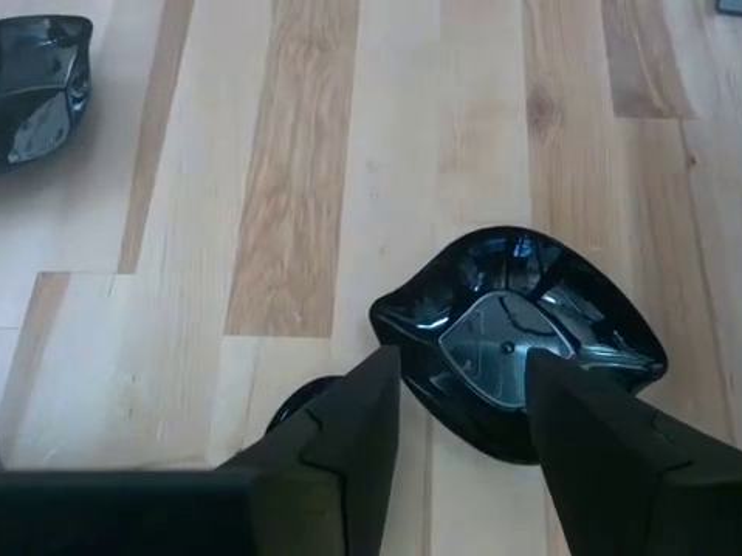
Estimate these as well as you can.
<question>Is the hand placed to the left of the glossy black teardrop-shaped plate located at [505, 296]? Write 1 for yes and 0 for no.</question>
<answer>1</answer>
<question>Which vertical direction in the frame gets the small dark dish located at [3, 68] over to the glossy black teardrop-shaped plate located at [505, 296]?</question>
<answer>down</answer>
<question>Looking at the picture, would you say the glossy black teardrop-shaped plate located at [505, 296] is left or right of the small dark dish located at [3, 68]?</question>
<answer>right</answer>
